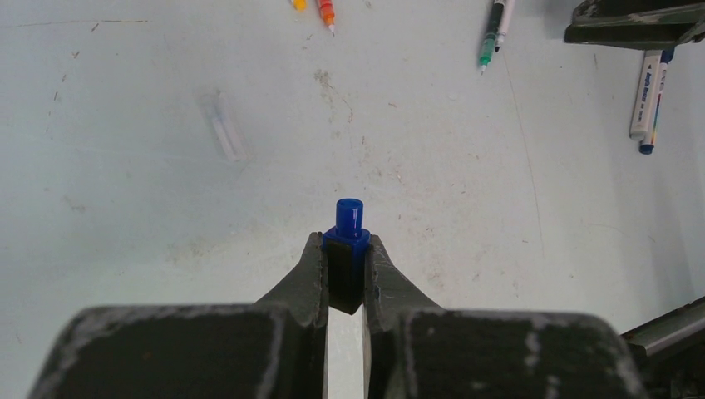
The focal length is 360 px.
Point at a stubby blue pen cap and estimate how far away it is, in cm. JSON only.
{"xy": [348, 208], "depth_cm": 11.4}
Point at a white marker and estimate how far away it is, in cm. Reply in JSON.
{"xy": [647, 93], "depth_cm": 36.0}
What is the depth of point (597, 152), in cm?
34.4
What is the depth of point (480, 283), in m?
0.290
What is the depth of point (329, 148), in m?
0.252
